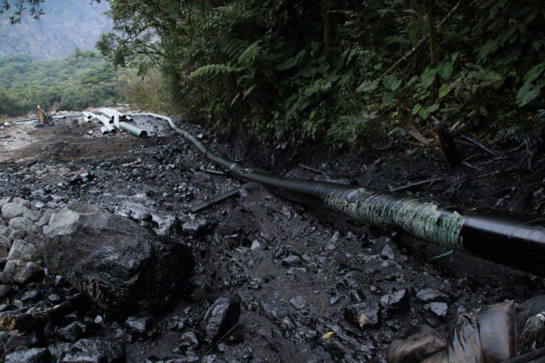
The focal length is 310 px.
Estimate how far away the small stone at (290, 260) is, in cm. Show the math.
Edges: (281, 260), (300, 259)
Actual size ≈ 15.6 cm
Apparent size = sqrt((300 - 281)^2 + (260 - 259)^2) = 19 px
Distance from the camera = focal length * actual size / apparent size = 310 * 15.6 / 19 = 254.5 cm
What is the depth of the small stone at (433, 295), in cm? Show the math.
Edges: (415, 295), (449, 295)
Actual size ≈ 20.6 cm
Apparent size = 449 - 415 = 34 px
Distance from the camera = focal length * actual size / apparent size = 310 * 20.6 / 34 = 187.8 cm
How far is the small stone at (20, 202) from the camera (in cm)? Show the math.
Edges: (12, 199), (31, 206)
Actual size ≈ 25.0 cm
Apparent size = sqrt((31 - 12)^2 + (206 - 199)^2) = 20 px
Distance from the camera = focal length * actual size / apparent size = 310 * 25.0 / 20 = 387.5 cm
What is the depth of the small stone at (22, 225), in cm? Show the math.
Edges: (8, 222), (36, 226)
Actual size ≈ 28.5 cm
Apparent size = sqrt((36 - 8)^2 + (226 - 222)^2) = 28 px
Distance from the camera = focal length * actual size / apparent size = 310 * 28.5 / 28 = 315.5 cm
